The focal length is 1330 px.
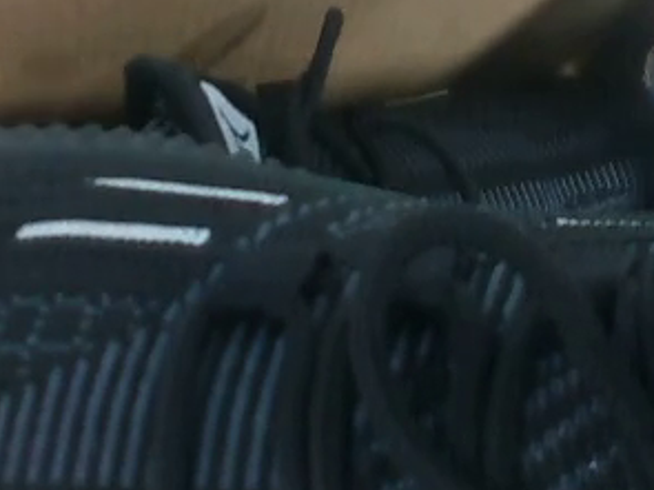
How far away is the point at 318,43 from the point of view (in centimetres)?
35.3

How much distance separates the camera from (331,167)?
32.9 cm

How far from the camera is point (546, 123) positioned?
0.38 meters

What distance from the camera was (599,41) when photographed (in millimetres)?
411

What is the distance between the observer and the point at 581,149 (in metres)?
0.38

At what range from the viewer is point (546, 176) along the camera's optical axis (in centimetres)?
36.9

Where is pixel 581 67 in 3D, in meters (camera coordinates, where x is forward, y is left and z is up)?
(0.418, -0.081, 0.056)

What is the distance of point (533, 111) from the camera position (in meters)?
0.39

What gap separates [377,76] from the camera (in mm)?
377

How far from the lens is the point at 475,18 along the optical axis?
374mm
